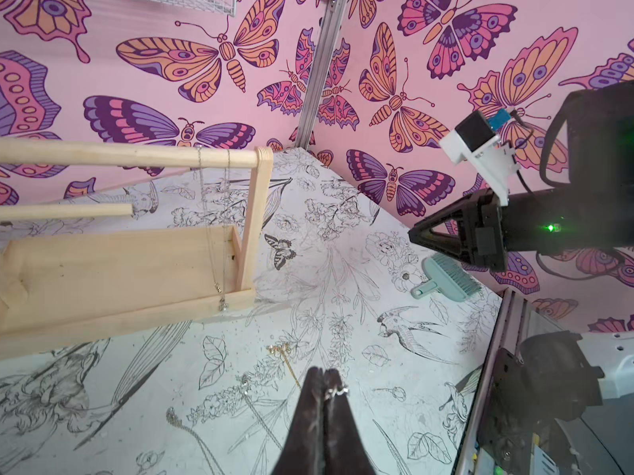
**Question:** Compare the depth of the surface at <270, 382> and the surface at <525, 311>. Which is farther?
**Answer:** surface at <525, 311>

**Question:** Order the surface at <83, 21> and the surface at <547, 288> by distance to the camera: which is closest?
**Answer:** surface at <83, 21>

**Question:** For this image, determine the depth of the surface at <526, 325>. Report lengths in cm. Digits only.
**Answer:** 58

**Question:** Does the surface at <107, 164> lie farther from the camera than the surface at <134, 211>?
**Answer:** No

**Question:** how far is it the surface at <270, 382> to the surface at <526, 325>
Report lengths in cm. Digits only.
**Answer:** 57

